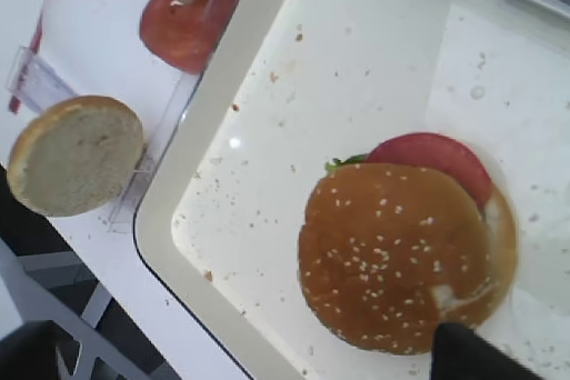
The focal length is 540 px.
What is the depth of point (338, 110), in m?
0.28
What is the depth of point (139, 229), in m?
0.34
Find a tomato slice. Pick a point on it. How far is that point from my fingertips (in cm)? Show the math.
Where the fingertips would meet: pixel (244, 364), depth: about 11.9 cm
Tomato slice: pixel (437, 152), depth: about 23.1 cm
Forward = object depth - fingertip depth = 23.1 - 11.9 = 11.2 cm
Right of the fingertips: about 8.1 cm
Down from the fingertips: about -5.9 cm
Straight-line distance = sqrt(forward^2 + right^2 + down^2) = sqrt(11.2^2 + 8.1^2 + (-5.9)^2) = 15.0 cm
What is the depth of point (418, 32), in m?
0.26
